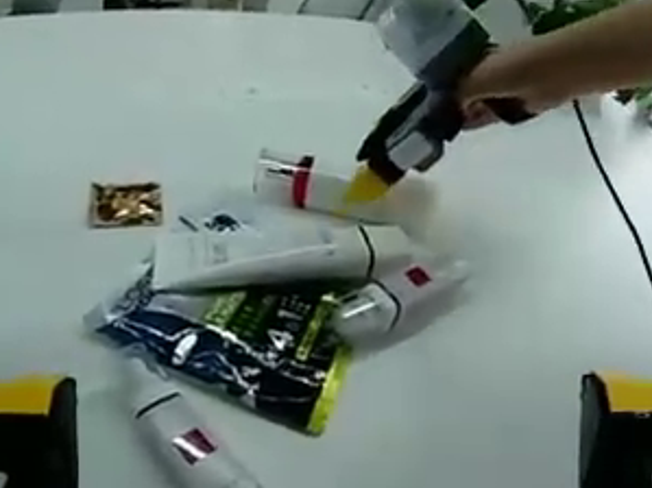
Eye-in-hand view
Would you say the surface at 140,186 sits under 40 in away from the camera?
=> Yes.
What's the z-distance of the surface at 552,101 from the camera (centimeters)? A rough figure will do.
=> It's about 31 cm away.
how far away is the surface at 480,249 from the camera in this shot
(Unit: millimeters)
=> The depth is 414 mm.
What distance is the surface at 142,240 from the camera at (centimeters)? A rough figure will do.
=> The depth is 34 cm.
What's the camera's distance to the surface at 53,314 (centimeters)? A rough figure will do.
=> Its depth is about 27 cm.
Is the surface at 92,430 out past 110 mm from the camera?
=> Yes.
